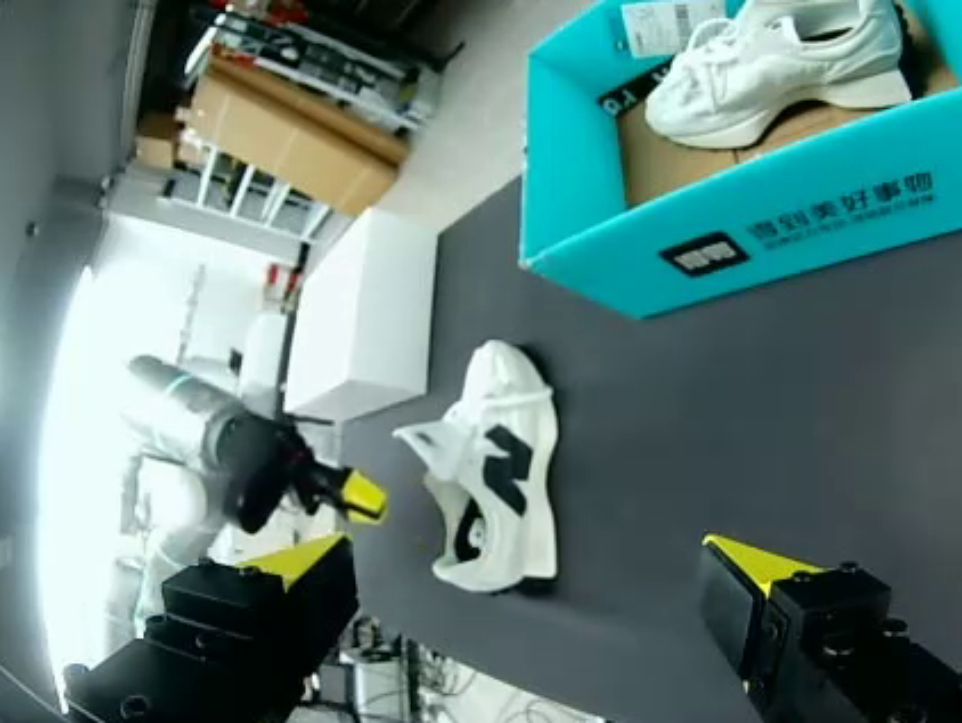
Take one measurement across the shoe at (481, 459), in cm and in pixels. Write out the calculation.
True span ≈ 24.0 cm
Opposite edges: (465, 376), (507, 586)
Span in the image = sqrt((507 - 465)^2 + (586 - 376)^2) = 214 px
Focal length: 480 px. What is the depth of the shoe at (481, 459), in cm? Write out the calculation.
Distance from the camera = focal length * true span / span in the image = 480 * 24.0 / 214 = 53.8 cm
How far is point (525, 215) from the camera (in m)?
0.39
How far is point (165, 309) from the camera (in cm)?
371.0
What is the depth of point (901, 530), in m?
0.26
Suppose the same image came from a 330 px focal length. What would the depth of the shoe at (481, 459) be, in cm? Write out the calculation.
Distance from the camera = focal length * true span / span in the image = 330 * 24.0 / 214 = 37.0 cm
